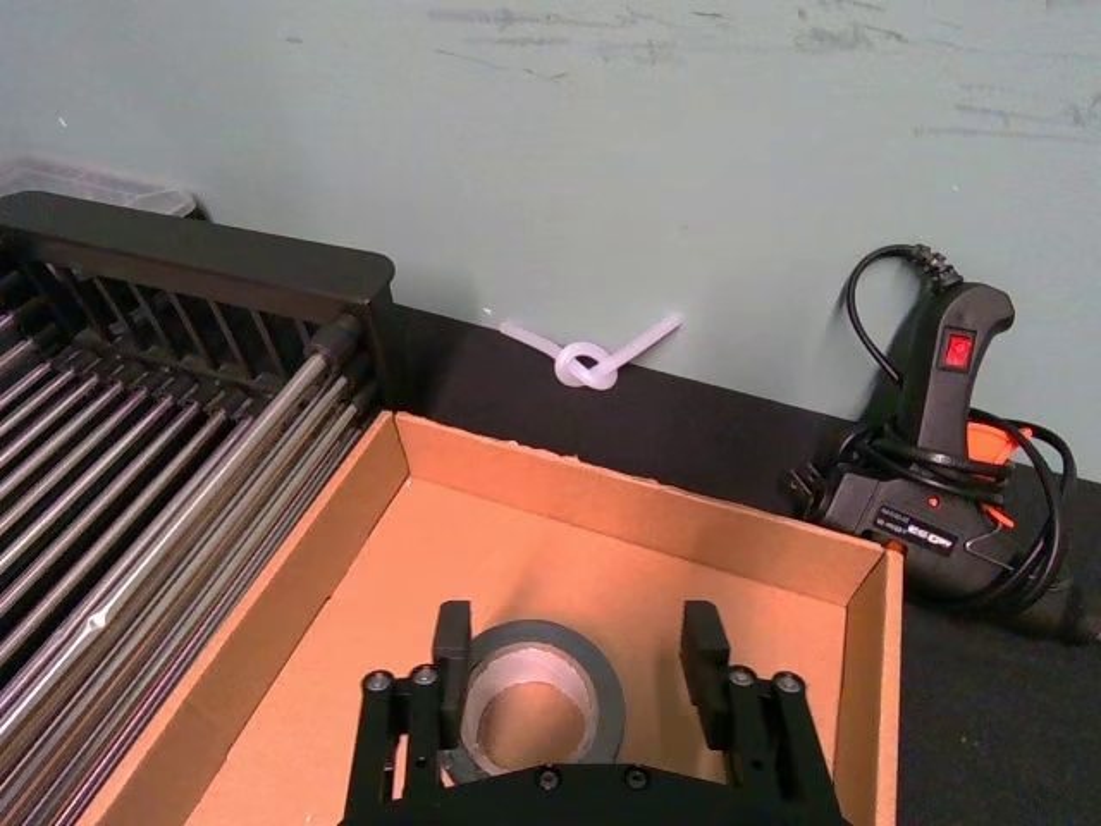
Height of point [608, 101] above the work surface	132 millimetres
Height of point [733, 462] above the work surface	0 millimetres
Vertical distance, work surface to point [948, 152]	131 millimetres
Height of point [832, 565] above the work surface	23 millimetres
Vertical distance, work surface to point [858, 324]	62 millimetres
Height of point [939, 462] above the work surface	56 millimetres
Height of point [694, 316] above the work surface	40 millimetres
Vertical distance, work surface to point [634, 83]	140 millimetres
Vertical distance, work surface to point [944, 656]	0 millimetres
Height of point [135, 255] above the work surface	85 millimetres
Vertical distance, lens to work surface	238 millimetres
